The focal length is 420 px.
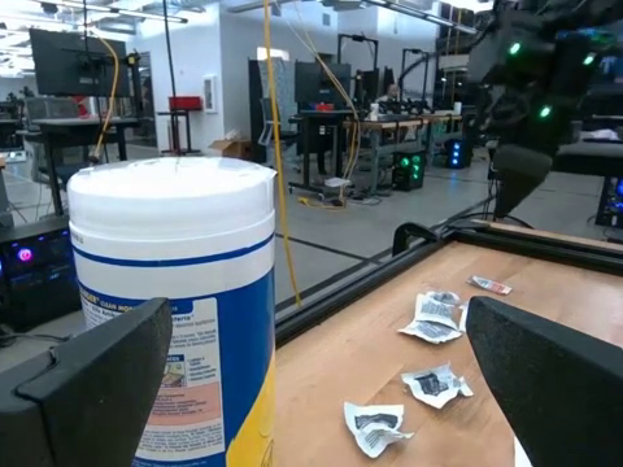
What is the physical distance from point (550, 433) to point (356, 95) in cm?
489.0

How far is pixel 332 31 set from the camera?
5485 millimetres

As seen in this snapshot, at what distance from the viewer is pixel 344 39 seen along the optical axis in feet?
17.93

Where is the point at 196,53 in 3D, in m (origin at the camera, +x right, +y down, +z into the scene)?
(-1.595, -2.486, 5.708)

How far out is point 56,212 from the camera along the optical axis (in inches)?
92.87

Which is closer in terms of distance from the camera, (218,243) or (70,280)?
(218,243)

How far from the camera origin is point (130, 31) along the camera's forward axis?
17.276 feet

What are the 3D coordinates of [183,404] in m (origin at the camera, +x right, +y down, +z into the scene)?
(-0.063, 0.083, 0.200)

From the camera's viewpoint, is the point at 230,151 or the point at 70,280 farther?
the point at 230,151

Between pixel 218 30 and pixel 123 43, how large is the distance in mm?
3552

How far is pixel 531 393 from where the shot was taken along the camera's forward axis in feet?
0.28

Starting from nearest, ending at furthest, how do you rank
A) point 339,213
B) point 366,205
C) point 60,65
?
point 60,65 → point 339,213 → point 366,205

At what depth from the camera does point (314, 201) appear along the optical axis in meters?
4.50

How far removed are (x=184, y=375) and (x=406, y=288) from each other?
433 mm

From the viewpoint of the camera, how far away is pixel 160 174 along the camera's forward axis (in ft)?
0.65

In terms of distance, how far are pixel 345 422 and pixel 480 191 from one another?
507.2 cm

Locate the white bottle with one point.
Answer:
[178,299]

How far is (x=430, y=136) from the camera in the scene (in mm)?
5380
